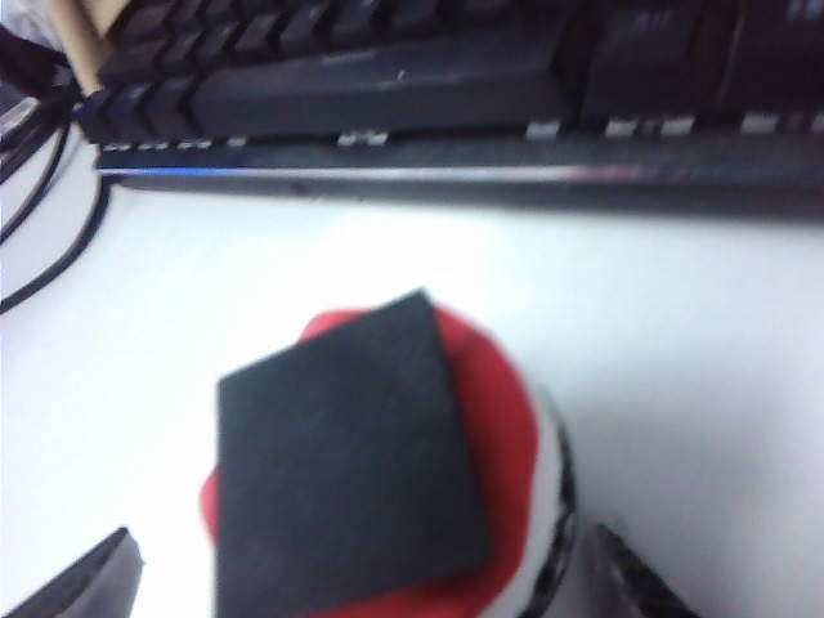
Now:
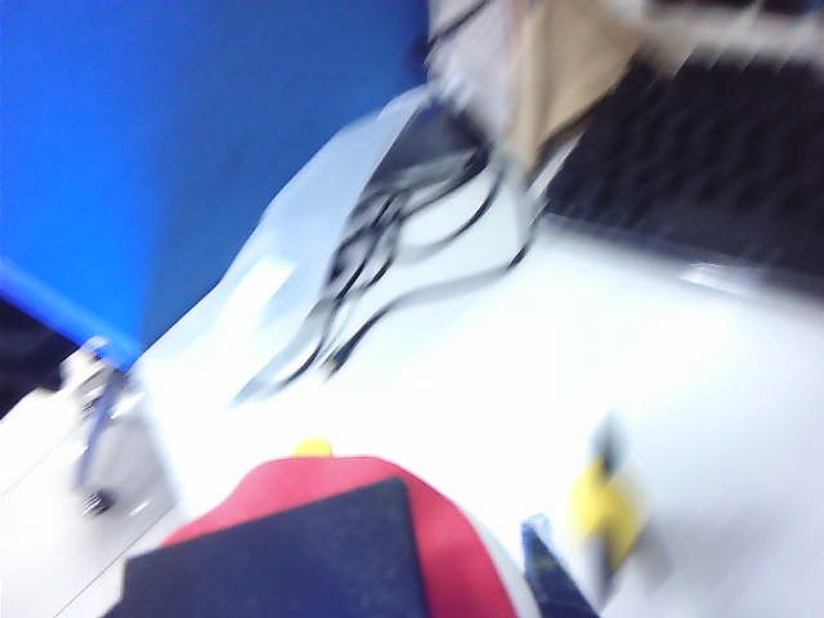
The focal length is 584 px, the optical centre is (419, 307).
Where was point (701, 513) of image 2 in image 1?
out of view
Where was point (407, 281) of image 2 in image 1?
out of view
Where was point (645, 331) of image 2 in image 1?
[239, 302]
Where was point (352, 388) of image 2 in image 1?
out of view
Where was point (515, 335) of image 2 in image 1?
[69, 364]
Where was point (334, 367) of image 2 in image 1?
out of view
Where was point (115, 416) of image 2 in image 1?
out of view
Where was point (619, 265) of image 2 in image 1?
[211, 204]
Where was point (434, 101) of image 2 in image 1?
out of view
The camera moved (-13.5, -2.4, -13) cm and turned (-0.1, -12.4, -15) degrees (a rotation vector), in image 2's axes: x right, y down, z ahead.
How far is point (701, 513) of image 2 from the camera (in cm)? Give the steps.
Match in image 1: out of view, so can't triangulate
Estimated depth ≈ 25.4 cm
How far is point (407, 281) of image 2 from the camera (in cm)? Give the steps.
Match in image 1: out of view, so can't triangulate
Estimated depth ≈ 43.1 cm
